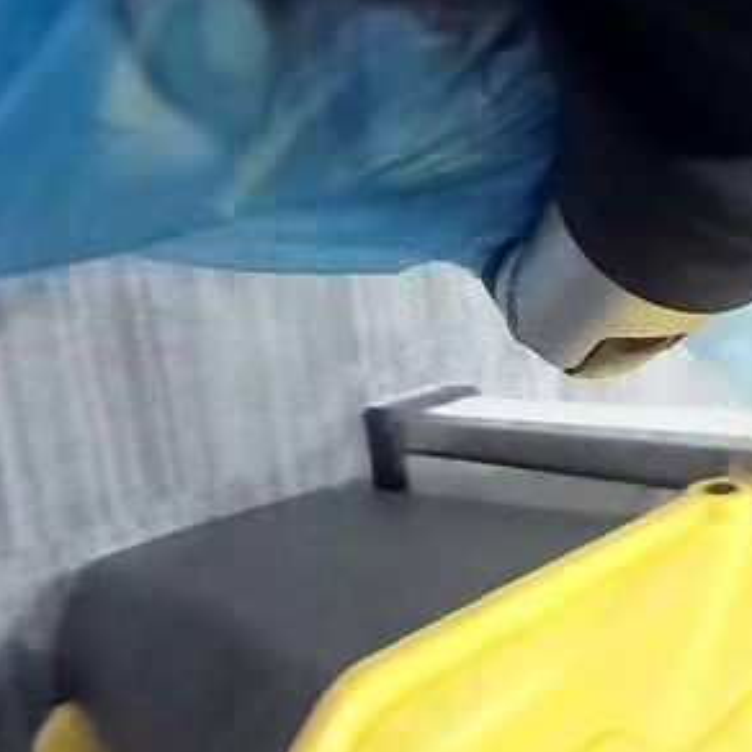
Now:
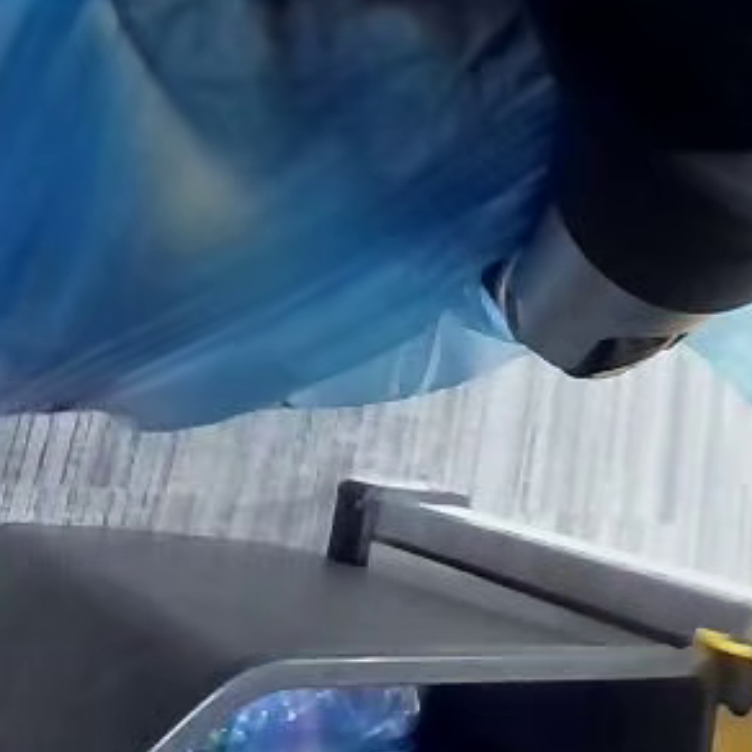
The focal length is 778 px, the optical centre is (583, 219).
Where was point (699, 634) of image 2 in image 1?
[693, 486]
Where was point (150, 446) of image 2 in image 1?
[189, 451]
